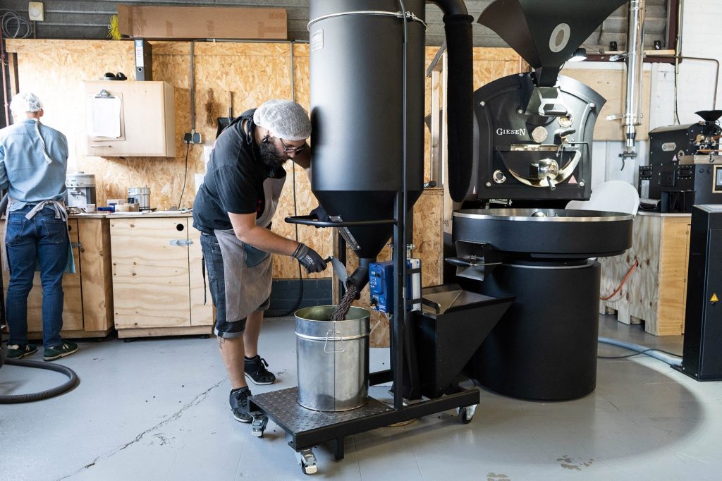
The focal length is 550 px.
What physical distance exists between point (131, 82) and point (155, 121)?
322 millimetres

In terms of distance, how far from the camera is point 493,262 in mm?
2455

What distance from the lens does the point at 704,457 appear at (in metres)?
2.03

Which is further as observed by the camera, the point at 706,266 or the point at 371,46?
the point at 706,266

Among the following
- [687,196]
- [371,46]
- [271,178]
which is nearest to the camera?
[371,46]

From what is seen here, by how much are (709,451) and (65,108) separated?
459cm

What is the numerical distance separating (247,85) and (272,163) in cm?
238

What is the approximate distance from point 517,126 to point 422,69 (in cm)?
93

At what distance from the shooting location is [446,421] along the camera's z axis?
2357 millimetres

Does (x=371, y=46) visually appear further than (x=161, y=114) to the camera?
No

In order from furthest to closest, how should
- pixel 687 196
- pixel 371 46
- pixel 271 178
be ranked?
pixel 687 196 → pixel 271 178 → pixel 371 46

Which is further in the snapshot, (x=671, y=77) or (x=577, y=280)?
(x=671, y=77)

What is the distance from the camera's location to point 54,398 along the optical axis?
8.86 feet

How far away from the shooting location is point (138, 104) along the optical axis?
4.01 meters

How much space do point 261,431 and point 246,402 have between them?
0.21 metres

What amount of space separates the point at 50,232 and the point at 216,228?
63.6 inches

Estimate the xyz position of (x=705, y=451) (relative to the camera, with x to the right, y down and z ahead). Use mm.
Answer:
(1306, 798, 2080)

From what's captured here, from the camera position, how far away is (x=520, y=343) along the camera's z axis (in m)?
2.48

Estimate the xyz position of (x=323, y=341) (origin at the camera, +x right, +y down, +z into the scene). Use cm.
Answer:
(-14, 38, 206)

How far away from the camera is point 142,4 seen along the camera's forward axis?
4316 mm

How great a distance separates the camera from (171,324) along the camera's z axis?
3705 mm

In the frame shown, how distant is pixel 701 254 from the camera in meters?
2.71

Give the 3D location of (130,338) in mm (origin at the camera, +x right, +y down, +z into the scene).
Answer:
(-1585, 675, 3764)
